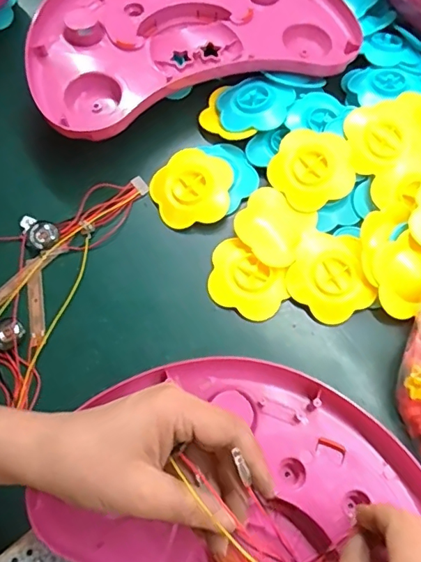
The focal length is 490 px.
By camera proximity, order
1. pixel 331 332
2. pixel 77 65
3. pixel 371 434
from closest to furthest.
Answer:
pixel 371 434 → pixel 331 332 → pixel 77 65

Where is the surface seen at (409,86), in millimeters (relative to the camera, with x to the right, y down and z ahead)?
(207, -202, 489)

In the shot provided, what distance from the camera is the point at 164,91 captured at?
46.2cm

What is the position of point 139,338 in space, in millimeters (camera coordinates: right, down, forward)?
(-62, 50, 441)

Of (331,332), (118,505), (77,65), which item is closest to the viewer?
(118,505)

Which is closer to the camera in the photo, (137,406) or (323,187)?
(137,406)

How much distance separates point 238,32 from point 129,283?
297mm

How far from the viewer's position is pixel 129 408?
0.968 ft

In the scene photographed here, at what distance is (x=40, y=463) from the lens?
28.5cm

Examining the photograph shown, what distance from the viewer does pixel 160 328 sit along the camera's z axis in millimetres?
445

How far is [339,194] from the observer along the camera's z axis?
0.455 meters

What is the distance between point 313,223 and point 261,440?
0.660ft

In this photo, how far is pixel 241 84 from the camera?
50.3 cm

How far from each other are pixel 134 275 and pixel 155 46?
24.9 centimetres

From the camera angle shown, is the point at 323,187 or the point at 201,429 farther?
the point at 323,187

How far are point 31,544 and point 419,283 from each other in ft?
1.181

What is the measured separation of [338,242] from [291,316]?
0.080m

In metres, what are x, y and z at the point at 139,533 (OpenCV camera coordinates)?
(-0.048, 0.170, 0.349)

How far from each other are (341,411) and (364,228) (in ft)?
0.514

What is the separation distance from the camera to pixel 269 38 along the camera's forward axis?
0.522m

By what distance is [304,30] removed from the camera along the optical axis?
0.528 m

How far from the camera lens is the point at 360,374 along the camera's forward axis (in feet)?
1.394

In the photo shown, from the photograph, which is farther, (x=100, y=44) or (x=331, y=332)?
(x=100, y=44)
